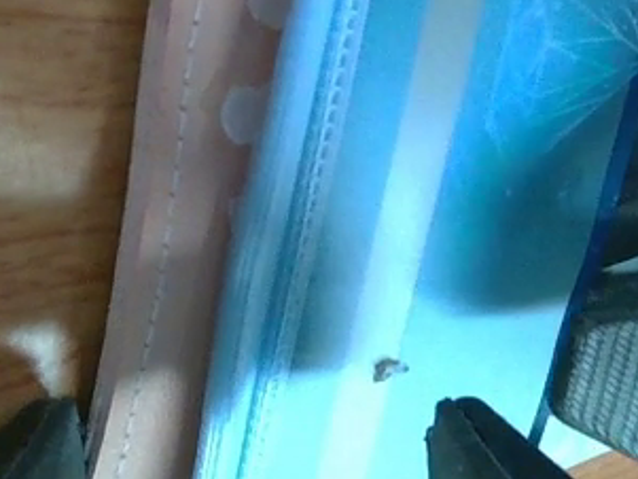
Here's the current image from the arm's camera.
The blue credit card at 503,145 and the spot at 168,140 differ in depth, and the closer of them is the spot at 168,140.
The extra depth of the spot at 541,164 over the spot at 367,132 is 0.9 in.
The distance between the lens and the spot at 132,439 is 4.0 in.
